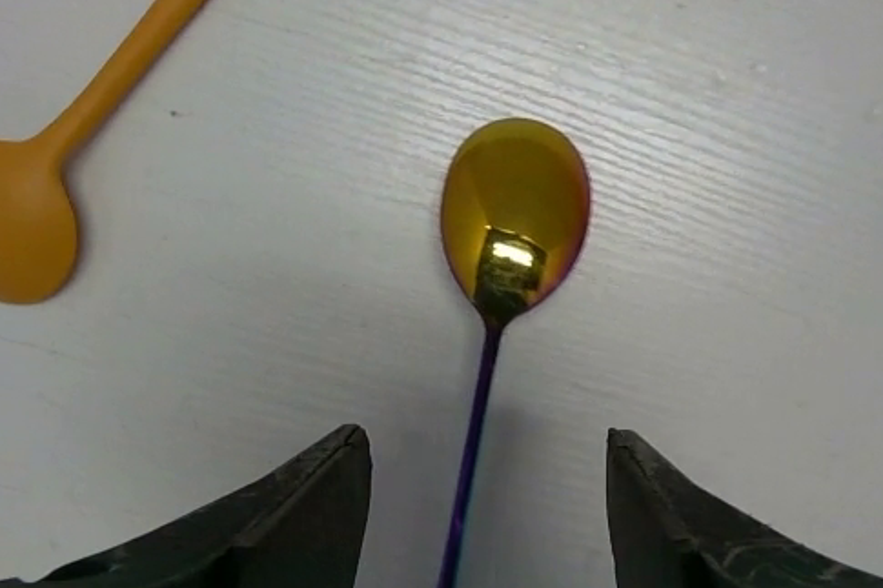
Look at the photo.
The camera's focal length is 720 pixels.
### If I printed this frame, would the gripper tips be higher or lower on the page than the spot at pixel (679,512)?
higher

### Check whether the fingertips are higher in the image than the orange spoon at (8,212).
no

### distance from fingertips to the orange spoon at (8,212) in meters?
0.141

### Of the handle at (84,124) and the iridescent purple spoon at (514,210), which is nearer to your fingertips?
iridescent purple spoon

